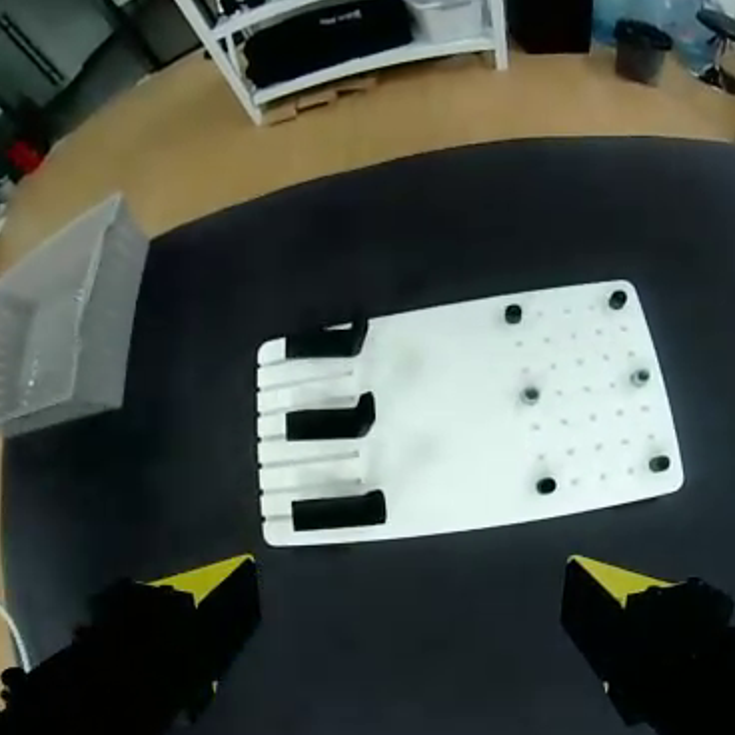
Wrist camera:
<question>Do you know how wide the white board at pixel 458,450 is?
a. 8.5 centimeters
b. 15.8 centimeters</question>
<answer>b. 15.8 centimeters</answer>
